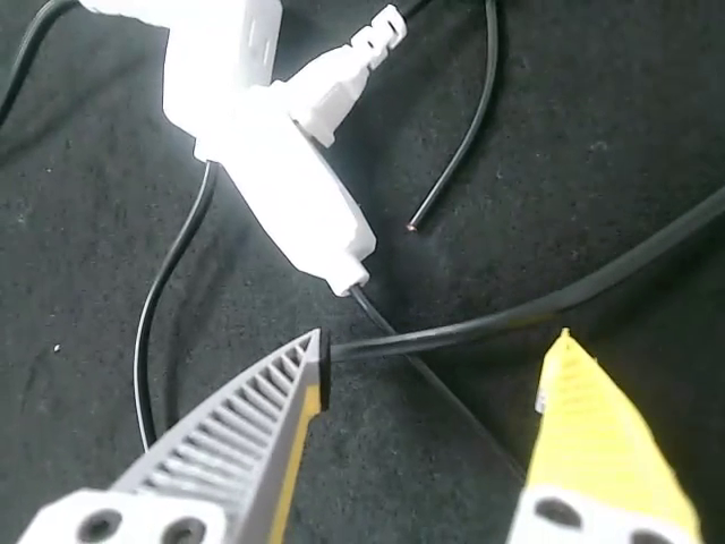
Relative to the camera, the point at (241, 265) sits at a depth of 16 centimetres.
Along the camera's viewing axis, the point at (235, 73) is 14 centimetres out.
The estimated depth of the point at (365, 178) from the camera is 15 centimetres.
